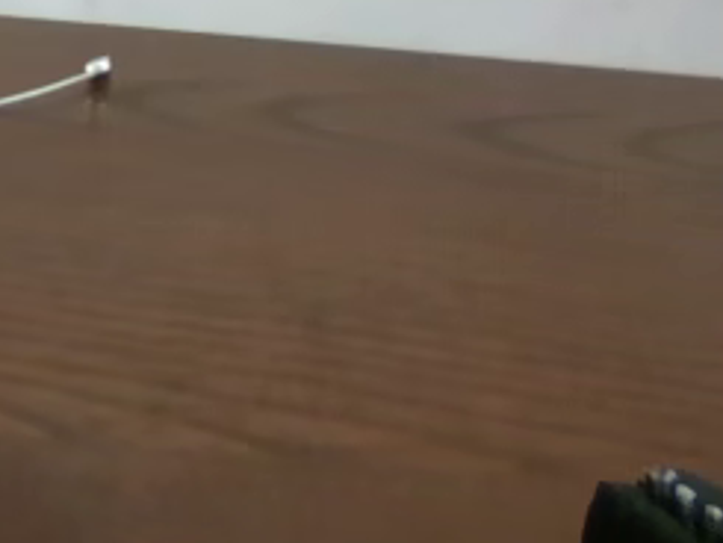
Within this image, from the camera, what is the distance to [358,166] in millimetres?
493

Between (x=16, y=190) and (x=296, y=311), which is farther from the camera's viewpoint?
(x=16, y=190)

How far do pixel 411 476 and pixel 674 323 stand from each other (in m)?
0.158

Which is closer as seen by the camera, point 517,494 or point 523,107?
point 517,494

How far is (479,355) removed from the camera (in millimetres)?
391

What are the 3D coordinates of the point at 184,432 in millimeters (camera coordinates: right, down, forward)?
(-61, 55, 326)

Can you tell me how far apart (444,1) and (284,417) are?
0.349 meters

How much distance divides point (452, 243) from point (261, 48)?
212 millimetres

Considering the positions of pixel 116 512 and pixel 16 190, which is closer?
pixel 116 512

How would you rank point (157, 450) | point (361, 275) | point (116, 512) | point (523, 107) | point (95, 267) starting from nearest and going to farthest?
1. point (116, 512)
2. point (157, 450)
3. point (95, 267)
4. point (361, 275)
5. point (523, 107)

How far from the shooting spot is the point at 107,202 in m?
0.424

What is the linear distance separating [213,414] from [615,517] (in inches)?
9.80

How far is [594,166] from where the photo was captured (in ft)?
1.767

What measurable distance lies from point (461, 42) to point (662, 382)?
293mm

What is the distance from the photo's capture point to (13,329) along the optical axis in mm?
346

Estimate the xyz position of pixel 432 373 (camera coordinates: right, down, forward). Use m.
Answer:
(0.024, 0.038, 0.377)

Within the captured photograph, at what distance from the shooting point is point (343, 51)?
605mm

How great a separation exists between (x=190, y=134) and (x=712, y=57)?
35.2 centimetres

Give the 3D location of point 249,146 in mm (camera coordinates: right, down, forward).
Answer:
(-58, -64, 490)

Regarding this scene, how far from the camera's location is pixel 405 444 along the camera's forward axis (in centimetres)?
34.4

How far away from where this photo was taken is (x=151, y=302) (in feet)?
1.232

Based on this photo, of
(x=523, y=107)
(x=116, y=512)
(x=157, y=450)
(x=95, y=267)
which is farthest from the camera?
(x=523, y=107)

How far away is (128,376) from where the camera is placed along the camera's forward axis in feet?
1.116
